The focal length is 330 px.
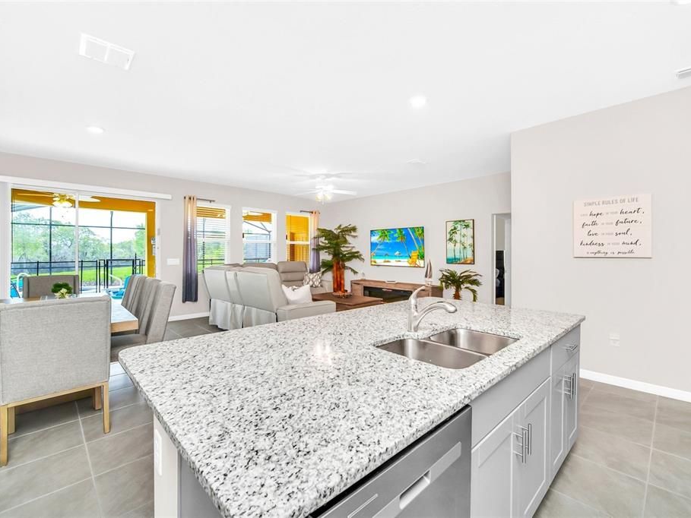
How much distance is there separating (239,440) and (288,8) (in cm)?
204

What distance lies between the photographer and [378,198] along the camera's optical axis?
23.5ft

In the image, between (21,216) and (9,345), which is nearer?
(9,345)

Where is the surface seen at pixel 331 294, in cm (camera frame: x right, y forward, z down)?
(-24, 604, 65)

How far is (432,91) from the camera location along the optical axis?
2.62 m

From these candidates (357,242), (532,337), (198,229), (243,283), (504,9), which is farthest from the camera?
(357,242)

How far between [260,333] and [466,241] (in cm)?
495

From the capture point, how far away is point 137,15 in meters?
1.82

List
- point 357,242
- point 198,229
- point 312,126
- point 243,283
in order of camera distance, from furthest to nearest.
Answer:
point 357,242
point 198,229
point 243,283
point 312,126

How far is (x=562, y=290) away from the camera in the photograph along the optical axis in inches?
122

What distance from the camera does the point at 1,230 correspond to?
4.23m

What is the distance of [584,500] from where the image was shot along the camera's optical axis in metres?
1.57

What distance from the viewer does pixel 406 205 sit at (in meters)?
6.68

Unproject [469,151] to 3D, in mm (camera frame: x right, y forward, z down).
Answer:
(1588, 4135, -1371)

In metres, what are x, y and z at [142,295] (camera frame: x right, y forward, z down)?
(-1.96, 3.20, 0.36)

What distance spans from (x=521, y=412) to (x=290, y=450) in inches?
38.8

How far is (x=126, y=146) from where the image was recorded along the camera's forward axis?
13.2ft

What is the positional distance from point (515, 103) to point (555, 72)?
19.1 inches

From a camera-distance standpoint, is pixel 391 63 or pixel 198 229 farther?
pixel 198 229

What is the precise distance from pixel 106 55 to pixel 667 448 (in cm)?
431

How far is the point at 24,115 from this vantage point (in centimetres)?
311

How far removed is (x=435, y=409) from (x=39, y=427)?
2.83 metres

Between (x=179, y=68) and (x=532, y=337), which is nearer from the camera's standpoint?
(x=532, y=337)
